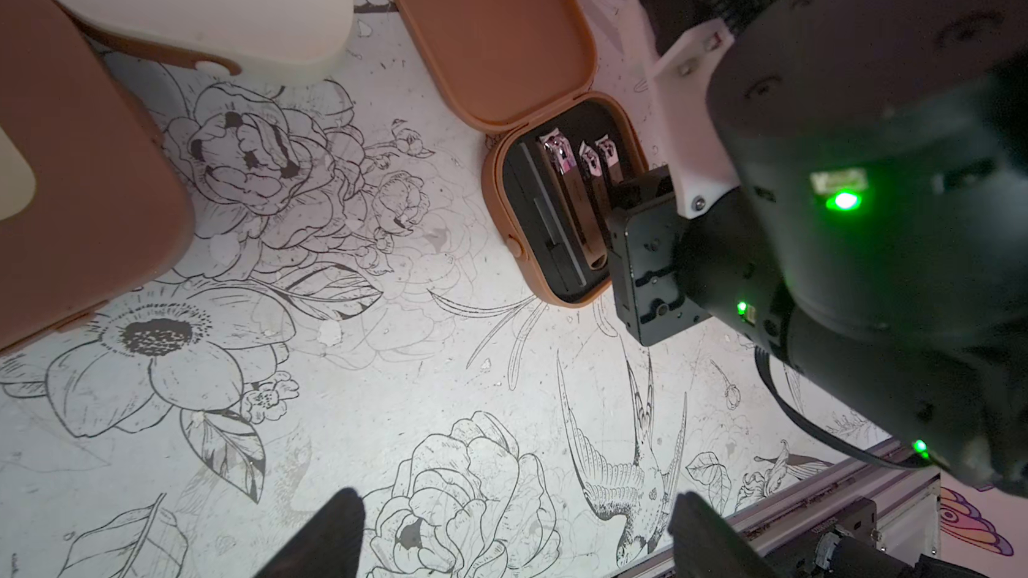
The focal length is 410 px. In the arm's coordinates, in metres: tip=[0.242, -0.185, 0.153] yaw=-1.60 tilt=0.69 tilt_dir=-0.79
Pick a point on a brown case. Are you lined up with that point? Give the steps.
Brown case: at (494, 19)
Where the gripper would land if it went straight down: (388, 386)
Offset right in the picture: about 0.058 m
Offset up in the picture: about 0.196 m
Picture right, in the arm's axes = (cos(yaw), sin(yaw)) = (cos(-1.60), sin(-1.60)) = (-0.029, -1.000)
Picture up, in the arm's axes = (-sin(yaw), cos(yaw)) = (1.000, -0.029)
Move = offset right * picture right + offset up * picture up = 0.058 * (-0.029, -1.000) + 0.196 * (1.000, -0.029) = (0.194, -0.064) m
Target = tip + move = (0.242, -0.185) + (0.194, -0.064) = (0.436, -0.249) m
Length of the move = sqrt(0.194^2 + (-0.064)^2) = 0.204 m
Lined up (within 0.02 m)? 0.204 >= 0.02, so no
